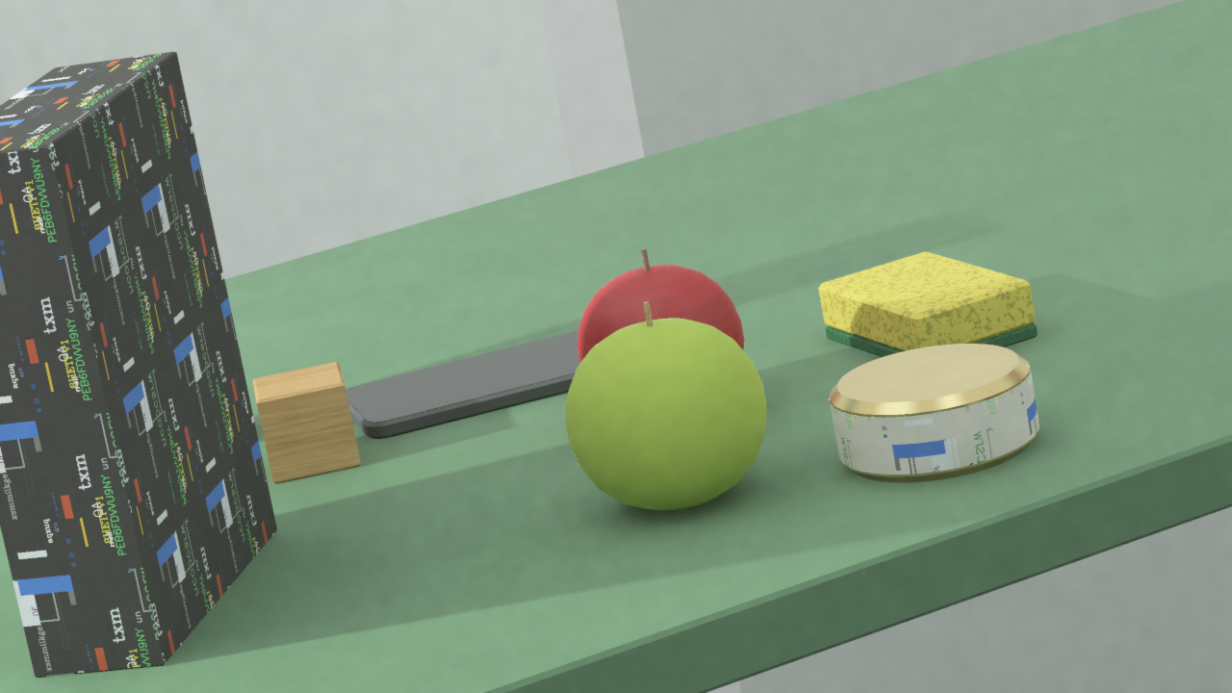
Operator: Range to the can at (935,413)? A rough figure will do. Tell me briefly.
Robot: Looks like 1.7 m.
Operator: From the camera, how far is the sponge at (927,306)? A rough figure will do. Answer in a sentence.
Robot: The camera is 1.8 m from the sponge at (927,306).
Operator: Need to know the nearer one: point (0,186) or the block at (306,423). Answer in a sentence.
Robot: The closer one is point (0,186).
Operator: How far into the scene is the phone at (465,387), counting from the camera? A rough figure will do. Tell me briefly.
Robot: 1.9 m, roughly.
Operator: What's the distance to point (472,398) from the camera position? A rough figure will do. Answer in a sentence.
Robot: Its depth is about 1.9 m.
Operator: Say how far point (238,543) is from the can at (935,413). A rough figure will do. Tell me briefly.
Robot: Around 0.3 m.
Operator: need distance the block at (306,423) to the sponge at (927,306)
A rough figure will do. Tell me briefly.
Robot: About 0.3 m, straight-line.
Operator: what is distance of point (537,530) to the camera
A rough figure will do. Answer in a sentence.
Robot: It's about 1.7 m away.
